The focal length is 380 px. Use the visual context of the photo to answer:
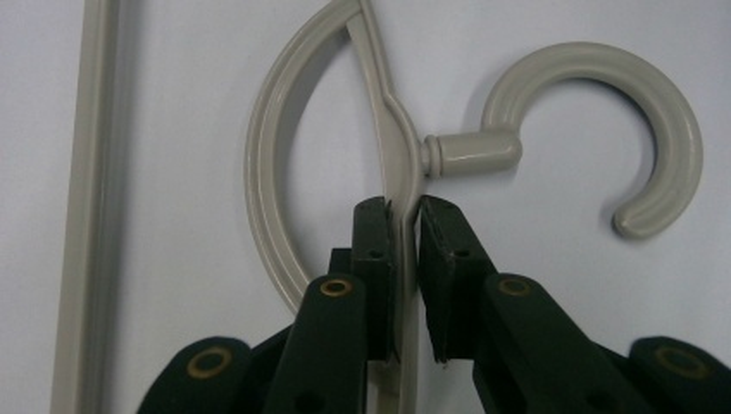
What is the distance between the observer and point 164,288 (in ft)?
0.351

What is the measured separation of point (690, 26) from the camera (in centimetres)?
12.1

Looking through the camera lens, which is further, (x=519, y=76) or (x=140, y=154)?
(x=140, y=154)

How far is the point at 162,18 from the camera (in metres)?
0.134

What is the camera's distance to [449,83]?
12.1 cm

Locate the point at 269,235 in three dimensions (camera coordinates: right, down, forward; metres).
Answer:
(-0.023, 0.007, 0.090)

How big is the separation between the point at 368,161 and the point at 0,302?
119mm

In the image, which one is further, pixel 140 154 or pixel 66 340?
pixel 140 154

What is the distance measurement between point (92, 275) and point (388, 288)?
7.7 centimetres

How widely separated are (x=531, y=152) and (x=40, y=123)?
0.530 feet

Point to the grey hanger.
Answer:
(392, 137)

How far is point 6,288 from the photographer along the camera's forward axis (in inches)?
4.47

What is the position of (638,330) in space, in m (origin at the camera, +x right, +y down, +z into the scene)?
(0.075, 0.034, 0.102)

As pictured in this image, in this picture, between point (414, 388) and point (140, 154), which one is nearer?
point (414, 388)

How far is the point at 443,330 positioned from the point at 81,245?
0.299ft

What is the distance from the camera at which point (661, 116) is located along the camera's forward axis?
9.3 cm

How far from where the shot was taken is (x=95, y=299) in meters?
0.095

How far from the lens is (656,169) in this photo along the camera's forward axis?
3.64 inches
